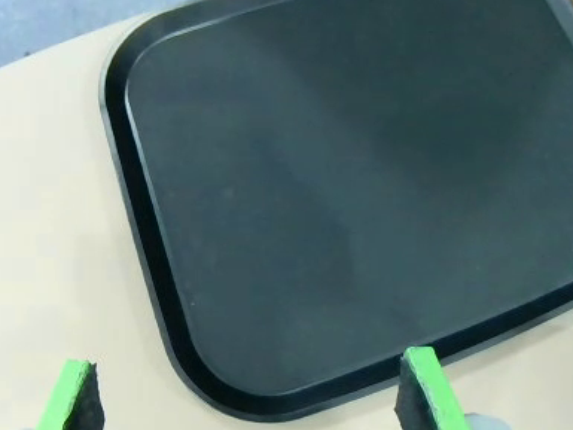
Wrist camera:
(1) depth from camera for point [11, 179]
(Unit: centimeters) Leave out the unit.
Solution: 31.6
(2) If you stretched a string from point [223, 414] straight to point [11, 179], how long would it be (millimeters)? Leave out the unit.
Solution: 199
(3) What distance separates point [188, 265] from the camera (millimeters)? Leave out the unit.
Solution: 302
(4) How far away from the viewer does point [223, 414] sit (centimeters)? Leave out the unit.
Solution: 27.0
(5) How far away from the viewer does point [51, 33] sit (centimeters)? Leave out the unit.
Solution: 132.0
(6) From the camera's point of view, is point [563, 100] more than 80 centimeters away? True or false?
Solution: False
